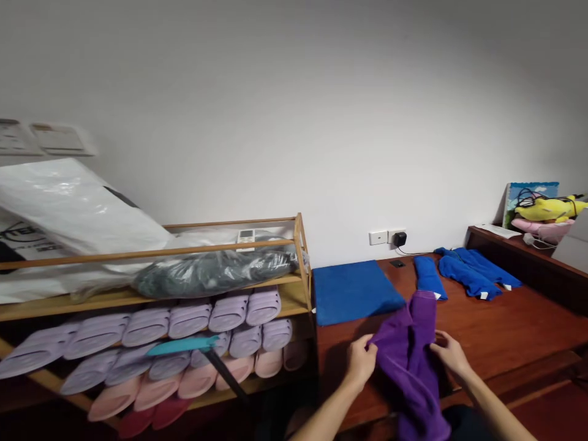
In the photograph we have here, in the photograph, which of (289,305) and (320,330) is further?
(289,305)

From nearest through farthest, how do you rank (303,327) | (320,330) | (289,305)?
(320,330), (289,305), (303,327)

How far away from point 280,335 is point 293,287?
21.6 cm

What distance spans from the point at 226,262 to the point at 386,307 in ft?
1.619

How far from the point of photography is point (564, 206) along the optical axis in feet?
1.483

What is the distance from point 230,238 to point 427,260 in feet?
2.543

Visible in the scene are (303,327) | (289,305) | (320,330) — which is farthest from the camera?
(303,327)

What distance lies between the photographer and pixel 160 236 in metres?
0.670

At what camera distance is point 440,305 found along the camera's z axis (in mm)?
545

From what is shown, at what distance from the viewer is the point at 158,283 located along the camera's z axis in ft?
2.065

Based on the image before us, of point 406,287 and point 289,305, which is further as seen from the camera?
point 289,305

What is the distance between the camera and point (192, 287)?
0.607m

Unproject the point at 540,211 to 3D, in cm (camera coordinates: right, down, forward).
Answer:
(99.0, -4.8, 50.5)

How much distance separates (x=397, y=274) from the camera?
742 millimetres

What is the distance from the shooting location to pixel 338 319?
0.590 m

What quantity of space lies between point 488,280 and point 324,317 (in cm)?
62.2

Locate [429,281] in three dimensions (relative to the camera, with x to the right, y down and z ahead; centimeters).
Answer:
(50.1, 32.1, 62.9)

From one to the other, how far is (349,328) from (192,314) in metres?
0.505

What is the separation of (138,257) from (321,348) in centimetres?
55.5

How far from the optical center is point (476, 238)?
79.0 centimetres

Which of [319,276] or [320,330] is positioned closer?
[320,330]

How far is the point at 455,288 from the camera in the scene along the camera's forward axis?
0.594 meters

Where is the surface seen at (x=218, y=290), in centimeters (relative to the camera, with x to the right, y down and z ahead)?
(-17.6, 23.6, 60.9)
